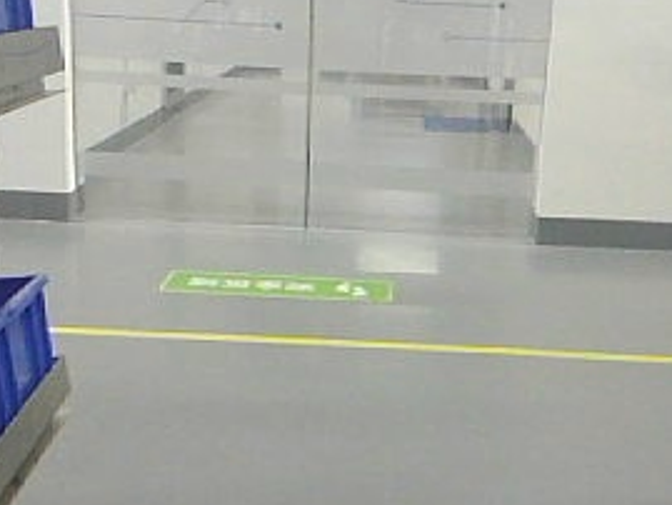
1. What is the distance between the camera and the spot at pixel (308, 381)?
3.06 m
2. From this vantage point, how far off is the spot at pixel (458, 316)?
3.69 m
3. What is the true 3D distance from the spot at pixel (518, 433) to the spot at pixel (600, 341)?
0.82 m
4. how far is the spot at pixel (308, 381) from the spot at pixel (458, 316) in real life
0.78 m
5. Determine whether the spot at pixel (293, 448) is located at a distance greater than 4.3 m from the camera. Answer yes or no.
no
